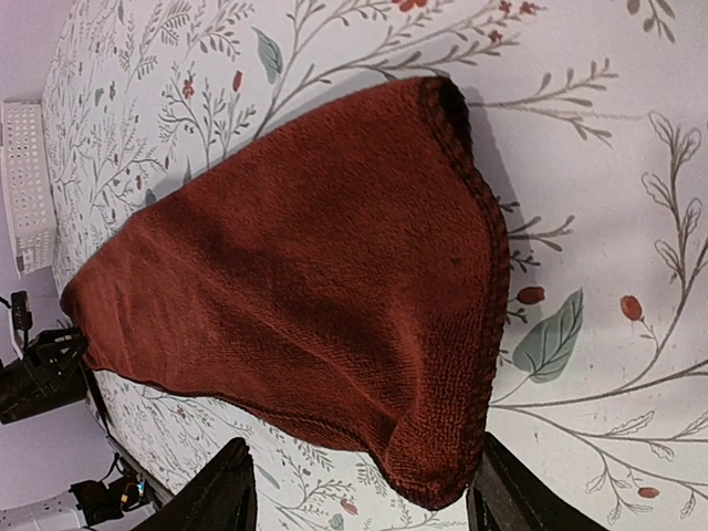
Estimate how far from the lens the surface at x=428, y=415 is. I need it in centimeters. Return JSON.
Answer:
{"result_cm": 9.4}
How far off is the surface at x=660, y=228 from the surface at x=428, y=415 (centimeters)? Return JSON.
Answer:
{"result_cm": 8.0}
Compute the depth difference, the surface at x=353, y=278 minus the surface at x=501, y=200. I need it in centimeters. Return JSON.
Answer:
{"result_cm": 3.0}
